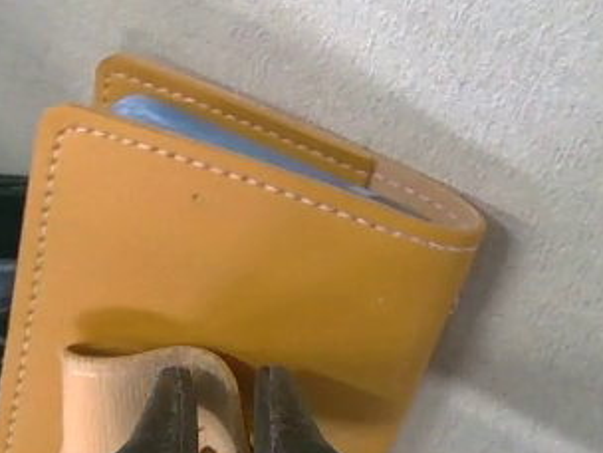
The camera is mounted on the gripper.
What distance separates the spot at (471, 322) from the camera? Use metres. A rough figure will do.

0.15 m

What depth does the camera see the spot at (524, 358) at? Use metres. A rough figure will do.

0.15 m

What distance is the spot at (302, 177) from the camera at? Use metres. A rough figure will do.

0.14 m

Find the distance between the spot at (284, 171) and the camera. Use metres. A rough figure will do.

0.14 m

